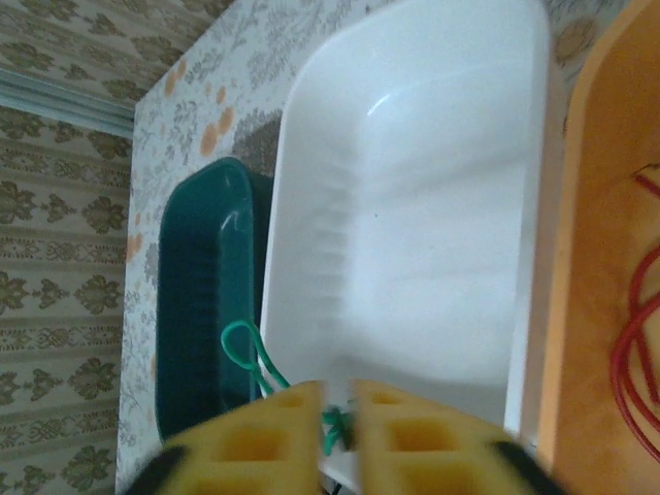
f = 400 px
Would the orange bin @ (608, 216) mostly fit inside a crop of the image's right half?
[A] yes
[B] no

A

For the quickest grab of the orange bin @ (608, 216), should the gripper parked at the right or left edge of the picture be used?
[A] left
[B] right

B

